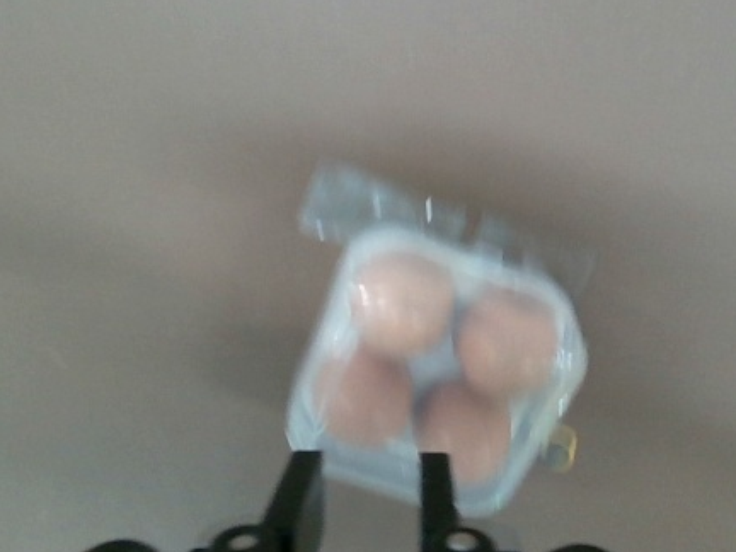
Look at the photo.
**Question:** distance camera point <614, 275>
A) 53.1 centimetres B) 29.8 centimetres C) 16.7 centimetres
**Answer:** B) 29.8 centimetres

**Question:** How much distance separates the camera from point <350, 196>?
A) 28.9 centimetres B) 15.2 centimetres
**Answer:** A) 28.9 centimetres

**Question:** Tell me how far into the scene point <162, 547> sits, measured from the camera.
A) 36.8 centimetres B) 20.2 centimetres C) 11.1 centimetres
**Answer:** A) 36.8 centimetres

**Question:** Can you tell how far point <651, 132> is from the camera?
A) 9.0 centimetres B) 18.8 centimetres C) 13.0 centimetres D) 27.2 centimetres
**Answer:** D) 27.2 centimetres

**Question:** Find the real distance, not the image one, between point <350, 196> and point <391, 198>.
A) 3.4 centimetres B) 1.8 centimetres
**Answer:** B) 1.8 centimetres

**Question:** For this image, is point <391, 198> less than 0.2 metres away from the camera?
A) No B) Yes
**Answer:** A) No

